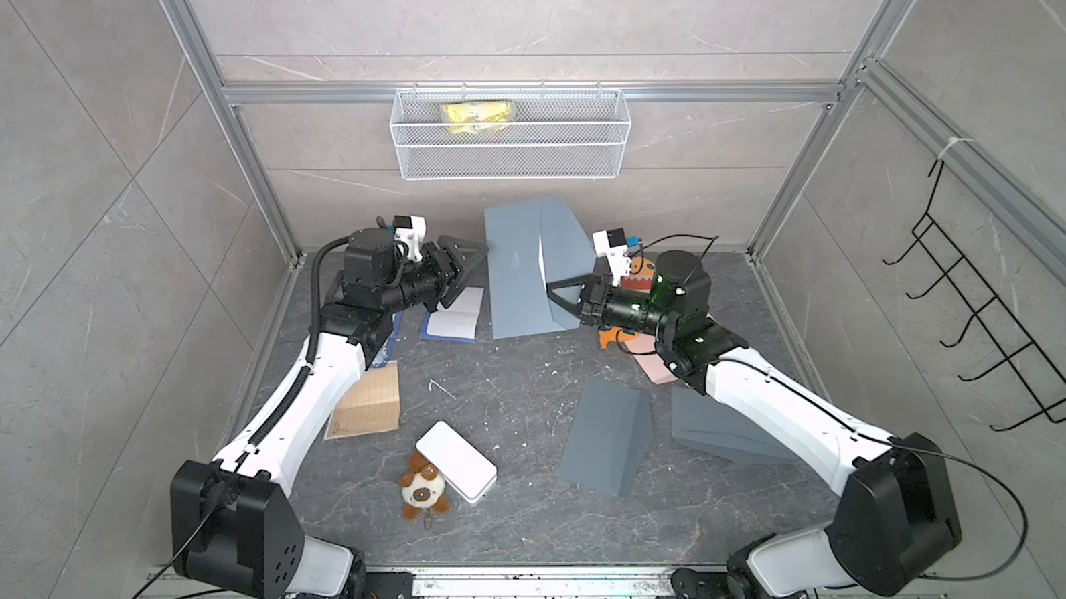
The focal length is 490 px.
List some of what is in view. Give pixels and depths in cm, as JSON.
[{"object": "grey envelope gold rose", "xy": [608, 436], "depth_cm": 91.9}, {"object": "white wire mesh basket", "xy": [464, 133], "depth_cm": 91.2}, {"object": "yellow packet in basket", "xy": [467, 117], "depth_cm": 85.0}, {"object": "brown white dog plush", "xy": [424, 486], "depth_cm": 82.8}, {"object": "white rectangular box", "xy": [460, 462], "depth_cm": 84.2}]
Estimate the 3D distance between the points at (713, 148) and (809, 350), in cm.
50.7
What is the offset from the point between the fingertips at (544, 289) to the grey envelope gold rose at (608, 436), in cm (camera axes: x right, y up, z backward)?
13.7, -27.5, -17.7
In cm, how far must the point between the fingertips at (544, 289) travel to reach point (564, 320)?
6.0
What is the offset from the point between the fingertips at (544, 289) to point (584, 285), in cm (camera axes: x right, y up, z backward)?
5.6, 0.6, 3.8
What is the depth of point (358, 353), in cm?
56.0
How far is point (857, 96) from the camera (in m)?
0.93
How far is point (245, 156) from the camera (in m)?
1.02
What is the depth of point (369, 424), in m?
0.93
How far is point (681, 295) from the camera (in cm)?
60.1
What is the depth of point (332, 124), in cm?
100.3
